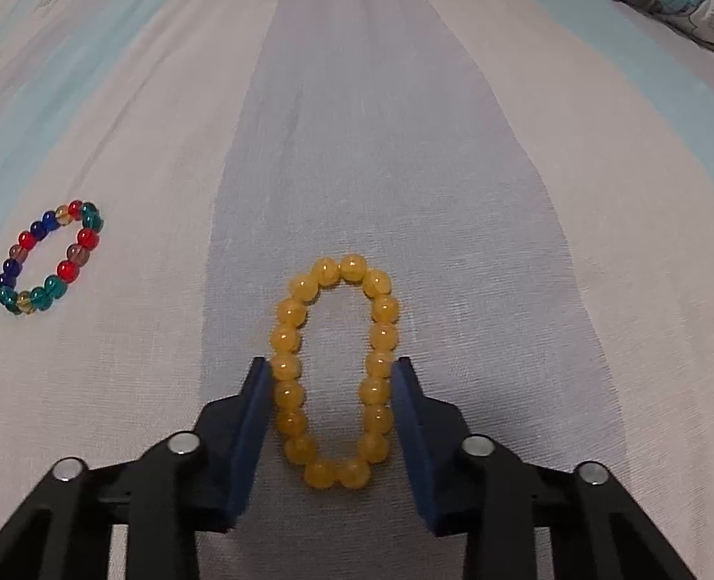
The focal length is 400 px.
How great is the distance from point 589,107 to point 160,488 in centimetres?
28.2

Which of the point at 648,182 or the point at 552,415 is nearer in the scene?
the point at 552,415

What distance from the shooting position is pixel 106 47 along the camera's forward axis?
0.280 metres

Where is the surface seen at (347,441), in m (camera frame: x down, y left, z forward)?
(0.047, 0.003, 0.117)

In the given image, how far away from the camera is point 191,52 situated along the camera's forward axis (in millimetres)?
250

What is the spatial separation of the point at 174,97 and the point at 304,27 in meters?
0.123

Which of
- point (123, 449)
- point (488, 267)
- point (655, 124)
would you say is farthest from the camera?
point (655, 124)

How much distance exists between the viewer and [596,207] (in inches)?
6.42

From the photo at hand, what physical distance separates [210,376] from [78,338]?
0.212ft

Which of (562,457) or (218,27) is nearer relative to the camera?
(562,457)

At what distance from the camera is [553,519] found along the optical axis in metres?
0.066

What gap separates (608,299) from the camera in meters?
0.140

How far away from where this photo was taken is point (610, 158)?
0.593 ft

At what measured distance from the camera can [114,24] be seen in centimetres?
31.5

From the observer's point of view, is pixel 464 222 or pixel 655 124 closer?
pixel 464 222

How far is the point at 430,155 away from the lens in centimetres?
17.7

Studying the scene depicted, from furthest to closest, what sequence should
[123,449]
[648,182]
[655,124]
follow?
[655,124] > [648,182] > [123,449]

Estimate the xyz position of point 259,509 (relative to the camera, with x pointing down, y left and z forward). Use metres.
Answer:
(0.068, 0.029, 0.106)

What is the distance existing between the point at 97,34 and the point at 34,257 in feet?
1.113

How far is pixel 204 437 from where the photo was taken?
0.260 ft

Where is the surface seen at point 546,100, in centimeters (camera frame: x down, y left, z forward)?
(-11.6, -12.0, 20.6)

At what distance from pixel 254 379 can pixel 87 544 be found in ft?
0.209

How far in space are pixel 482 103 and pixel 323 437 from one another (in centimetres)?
19.1
